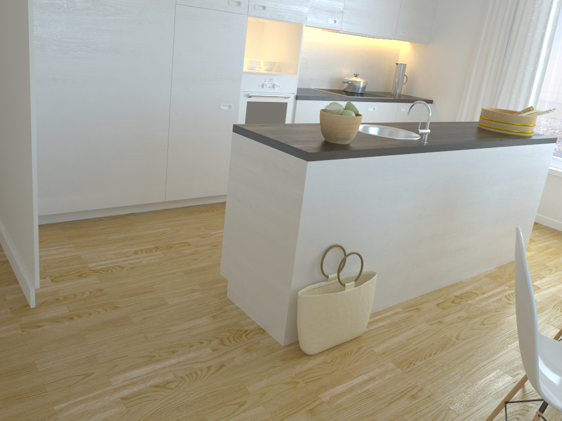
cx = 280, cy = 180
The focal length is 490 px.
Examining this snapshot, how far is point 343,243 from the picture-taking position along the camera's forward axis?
237 centimetres

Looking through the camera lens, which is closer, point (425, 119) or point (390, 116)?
point (390, 116)

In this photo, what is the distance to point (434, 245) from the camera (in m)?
2.90

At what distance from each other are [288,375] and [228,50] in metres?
2.48

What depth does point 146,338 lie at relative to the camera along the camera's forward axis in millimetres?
2244

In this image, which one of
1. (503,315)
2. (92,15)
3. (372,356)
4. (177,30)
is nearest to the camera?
(372,356)

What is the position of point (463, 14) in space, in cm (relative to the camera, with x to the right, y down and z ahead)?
(192, -174, 512)

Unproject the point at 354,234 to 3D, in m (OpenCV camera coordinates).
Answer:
(0.36, 0.27, 2.40)

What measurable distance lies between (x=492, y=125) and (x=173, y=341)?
2.59 meters

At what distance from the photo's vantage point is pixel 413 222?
106 inches

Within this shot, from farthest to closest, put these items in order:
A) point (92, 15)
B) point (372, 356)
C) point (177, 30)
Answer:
point (177, 30) → point (92, 15) → point (372, 356)

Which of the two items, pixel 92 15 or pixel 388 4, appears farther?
pixel 388 4

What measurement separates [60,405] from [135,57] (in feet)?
7.37

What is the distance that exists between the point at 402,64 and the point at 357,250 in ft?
11.9

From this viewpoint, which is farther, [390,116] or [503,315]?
[390,116]

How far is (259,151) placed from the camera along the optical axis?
2.33 meters

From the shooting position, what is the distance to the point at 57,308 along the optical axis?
2.39 meters

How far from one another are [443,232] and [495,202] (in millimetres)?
558

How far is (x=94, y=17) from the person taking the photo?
3.07 meters

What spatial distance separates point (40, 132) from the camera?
3.07 meters

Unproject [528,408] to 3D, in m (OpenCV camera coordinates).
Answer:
(1.06, 0.98, 2.09)

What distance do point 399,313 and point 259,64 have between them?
9.15 feet

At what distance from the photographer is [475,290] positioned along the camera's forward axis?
312 centimetres
